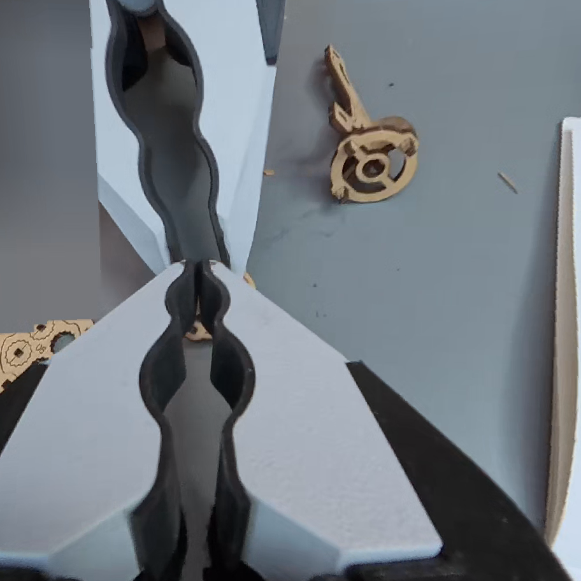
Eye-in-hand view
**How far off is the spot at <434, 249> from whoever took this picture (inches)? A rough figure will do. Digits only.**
7

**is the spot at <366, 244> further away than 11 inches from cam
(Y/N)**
N

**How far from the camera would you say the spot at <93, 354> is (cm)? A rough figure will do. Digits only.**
9

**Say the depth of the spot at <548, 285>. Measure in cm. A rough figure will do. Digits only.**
18

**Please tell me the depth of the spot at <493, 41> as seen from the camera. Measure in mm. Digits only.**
235

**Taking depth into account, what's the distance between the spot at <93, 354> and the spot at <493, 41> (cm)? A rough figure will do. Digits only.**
22

